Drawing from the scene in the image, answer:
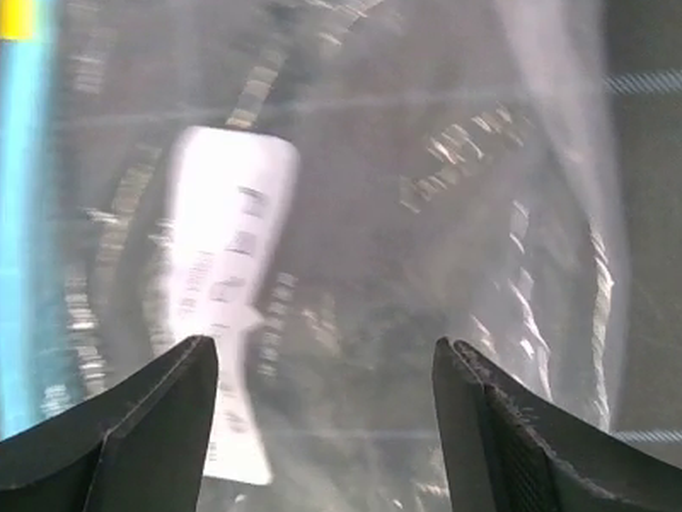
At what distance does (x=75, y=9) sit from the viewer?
0.700 feet

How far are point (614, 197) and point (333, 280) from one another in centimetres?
8.9

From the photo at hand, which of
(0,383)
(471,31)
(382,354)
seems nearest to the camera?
(471,31)

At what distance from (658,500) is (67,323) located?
8.35 inches

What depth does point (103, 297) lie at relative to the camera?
0.230 meters

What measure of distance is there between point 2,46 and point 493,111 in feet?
0.525

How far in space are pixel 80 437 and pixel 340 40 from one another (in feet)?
0.497

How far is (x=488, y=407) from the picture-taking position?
0.347ft

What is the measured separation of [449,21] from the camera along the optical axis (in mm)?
198

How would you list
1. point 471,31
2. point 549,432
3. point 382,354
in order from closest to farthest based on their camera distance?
point 549,432 < point 471,31 < point 382,354

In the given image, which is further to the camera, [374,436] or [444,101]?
[374,436]

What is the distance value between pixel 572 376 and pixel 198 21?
161 mm

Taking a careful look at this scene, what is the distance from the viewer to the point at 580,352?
8.21 inches

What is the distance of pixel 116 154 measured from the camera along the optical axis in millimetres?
220

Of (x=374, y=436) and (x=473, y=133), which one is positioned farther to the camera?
(x=374, y=436)

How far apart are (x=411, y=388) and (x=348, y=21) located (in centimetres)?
11.7

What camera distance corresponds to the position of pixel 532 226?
8.03 inches

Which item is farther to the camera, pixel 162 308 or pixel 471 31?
pixel 162 308

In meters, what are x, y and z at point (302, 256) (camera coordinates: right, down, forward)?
(-0.012, 0.000, 0.217)

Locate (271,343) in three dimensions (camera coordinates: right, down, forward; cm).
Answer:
(-2.3, 3.0, 22.3)

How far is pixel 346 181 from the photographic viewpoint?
0.210 meters

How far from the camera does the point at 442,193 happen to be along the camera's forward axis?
206mm

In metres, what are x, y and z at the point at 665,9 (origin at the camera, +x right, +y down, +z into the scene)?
(0.091, -0.069, 0.188)
